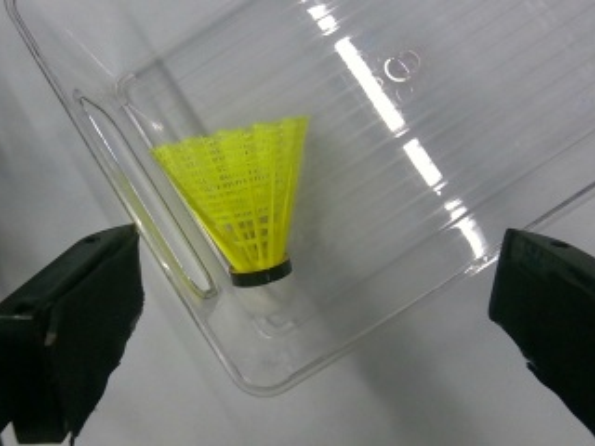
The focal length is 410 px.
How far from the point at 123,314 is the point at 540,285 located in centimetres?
8.2

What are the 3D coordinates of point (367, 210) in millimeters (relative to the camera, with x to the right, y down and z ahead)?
(33, -6, 196)

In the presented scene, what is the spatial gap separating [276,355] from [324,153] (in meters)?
0.10

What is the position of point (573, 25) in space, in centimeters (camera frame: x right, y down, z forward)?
(13.3, -9.6, 20.2)

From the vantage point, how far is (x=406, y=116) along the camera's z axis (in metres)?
0.20

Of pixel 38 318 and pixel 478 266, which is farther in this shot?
pixel 478 266

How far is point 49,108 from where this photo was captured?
200 millimetres

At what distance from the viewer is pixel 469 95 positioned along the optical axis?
20.0 centimetres

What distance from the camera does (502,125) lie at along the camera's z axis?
0.652 ft

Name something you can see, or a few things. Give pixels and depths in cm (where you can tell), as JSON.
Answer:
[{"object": "yellow plastic shuttlecock", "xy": [248, 199], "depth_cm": 15.5}, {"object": "clear plastic box", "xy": [439, 112]}]

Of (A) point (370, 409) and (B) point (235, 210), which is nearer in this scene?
(B) point (235, 210)

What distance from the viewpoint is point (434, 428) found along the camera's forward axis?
7.51 inches

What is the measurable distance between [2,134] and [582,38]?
293mm

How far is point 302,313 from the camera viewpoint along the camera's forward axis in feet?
0.64

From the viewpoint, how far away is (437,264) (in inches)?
7.71

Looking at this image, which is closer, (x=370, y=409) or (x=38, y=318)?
(x=38, y=318)

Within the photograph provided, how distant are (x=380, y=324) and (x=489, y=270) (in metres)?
0.06

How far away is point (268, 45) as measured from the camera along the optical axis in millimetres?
203
